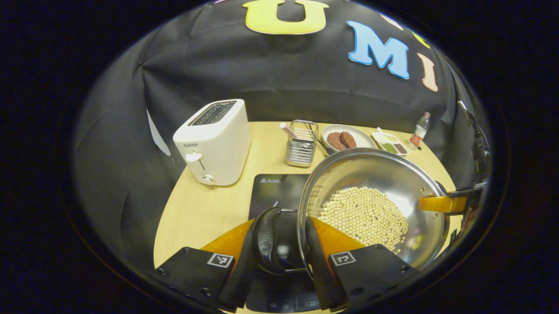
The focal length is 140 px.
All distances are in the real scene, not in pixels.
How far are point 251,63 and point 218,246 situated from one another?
22.50 inches

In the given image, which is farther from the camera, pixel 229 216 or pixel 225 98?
pixel 225 98

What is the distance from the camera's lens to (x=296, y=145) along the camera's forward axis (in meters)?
0.364

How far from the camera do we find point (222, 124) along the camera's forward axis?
253 mm

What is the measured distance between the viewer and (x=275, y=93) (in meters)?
0.495

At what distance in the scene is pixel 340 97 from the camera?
1.626ft

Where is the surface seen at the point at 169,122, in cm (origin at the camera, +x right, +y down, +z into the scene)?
(-57.1, -21.6, 53.4)

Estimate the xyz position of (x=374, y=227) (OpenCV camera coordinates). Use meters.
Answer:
(0.158, 0.129, 0.165)

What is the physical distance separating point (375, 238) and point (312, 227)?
0.486 feet

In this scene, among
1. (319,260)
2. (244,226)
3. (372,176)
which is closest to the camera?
(319,260)

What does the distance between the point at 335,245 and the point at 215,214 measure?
27.9 cm

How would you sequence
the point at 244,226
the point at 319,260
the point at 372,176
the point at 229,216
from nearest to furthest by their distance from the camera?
1. the point at 319,260
2. the point at 244,226
3. the point at 372,176
4. the point at 229,216

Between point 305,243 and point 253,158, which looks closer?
point 305,243

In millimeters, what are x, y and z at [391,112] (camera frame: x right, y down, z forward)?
(577, -273, 507)

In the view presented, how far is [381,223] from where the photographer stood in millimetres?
168

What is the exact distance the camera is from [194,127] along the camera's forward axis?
248 mm

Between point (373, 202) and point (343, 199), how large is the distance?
0.065m

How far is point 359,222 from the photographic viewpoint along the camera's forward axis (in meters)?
0.177

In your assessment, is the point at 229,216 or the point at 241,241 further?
the point at 229,216

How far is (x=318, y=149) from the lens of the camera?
0.466 metres

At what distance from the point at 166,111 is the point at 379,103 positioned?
103.5 centimetres

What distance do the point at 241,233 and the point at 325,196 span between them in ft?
0.481

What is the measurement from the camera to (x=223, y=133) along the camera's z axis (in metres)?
0.248
